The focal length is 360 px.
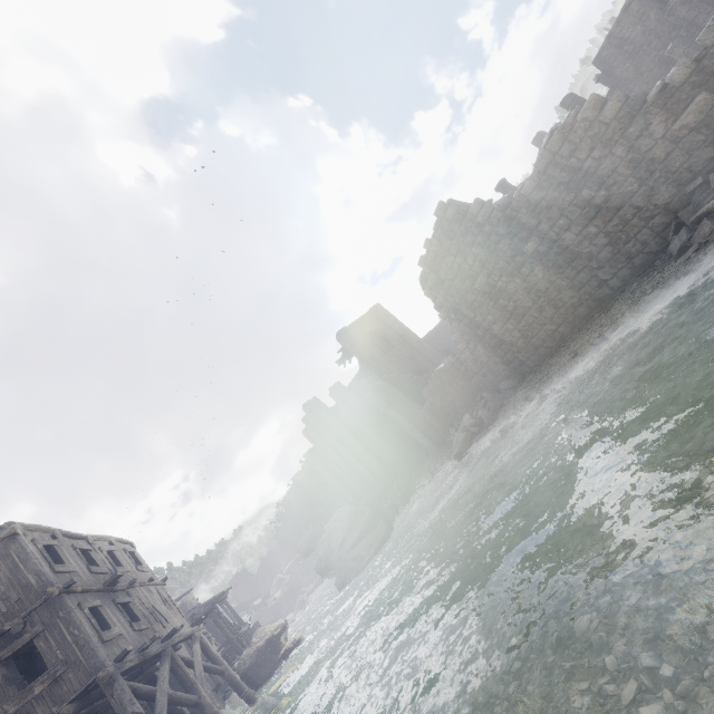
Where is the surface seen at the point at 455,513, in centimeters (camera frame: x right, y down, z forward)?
(361, 574, 1307)

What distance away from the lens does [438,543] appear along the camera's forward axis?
39.6 feet

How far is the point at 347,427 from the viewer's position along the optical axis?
35.3 meters

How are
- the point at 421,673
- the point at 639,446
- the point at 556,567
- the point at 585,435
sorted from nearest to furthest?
1. the point at 556,567
2. the point at 639,446
3. the point at 421,673
4. the point at 585,435

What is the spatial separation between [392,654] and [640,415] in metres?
7.57

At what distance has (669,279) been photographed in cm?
917

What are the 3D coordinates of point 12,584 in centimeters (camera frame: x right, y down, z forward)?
(-1024, 675, 1062)

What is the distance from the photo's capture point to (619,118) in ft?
31.0

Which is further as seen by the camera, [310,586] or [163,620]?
[310,586]

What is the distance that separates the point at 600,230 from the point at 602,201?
87 centimetres

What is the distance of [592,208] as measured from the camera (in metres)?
11.0

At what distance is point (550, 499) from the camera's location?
7.48 m

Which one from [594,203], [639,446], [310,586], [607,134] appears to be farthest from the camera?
[310,586]

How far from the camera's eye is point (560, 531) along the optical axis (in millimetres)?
6199

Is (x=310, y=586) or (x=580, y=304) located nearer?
(x=580, y=304)

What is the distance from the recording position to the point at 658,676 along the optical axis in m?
3.06

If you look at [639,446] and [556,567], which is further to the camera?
[639,446]

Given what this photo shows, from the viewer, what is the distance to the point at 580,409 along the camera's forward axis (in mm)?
9312

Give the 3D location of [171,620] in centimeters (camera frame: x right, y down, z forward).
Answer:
(-837, 1188, 1608)

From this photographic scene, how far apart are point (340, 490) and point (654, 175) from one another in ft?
171

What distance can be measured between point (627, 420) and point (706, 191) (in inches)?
254

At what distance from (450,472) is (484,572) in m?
11.0

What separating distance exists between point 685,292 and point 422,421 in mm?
18119
